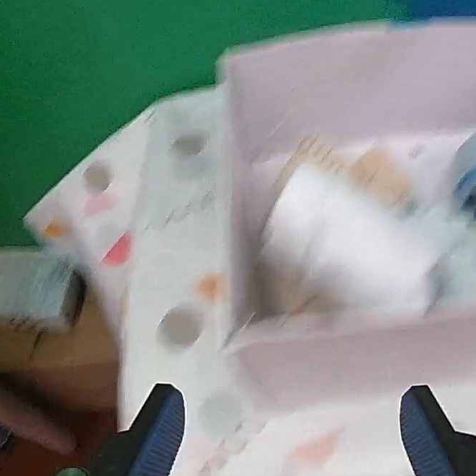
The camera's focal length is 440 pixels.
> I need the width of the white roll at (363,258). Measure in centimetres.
~5.1 cm
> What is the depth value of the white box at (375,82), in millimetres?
~327 mm
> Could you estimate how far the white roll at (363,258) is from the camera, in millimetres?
~199 mm
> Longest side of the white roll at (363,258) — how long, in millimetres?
~87 mm
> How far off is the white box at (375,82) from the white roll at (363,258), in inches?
~7.7 in
